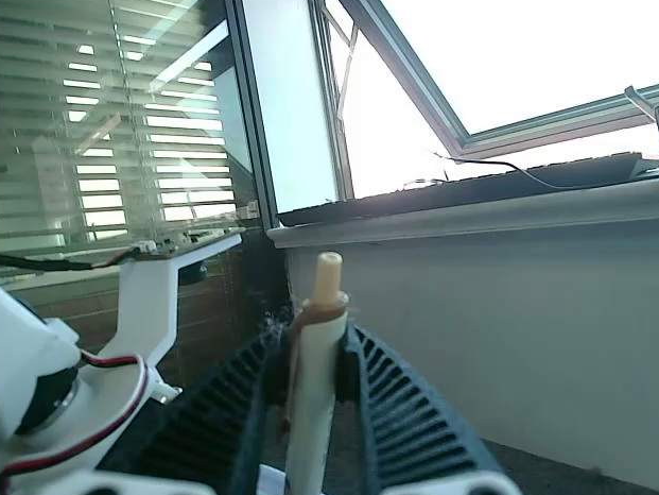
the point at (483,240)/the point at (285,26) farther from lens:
The point at (285,26)
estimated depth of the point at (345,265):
26.4 inches
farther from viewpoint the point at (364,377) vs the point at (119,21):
The point at (119,21)
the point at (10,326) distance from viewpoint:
5.8 inches
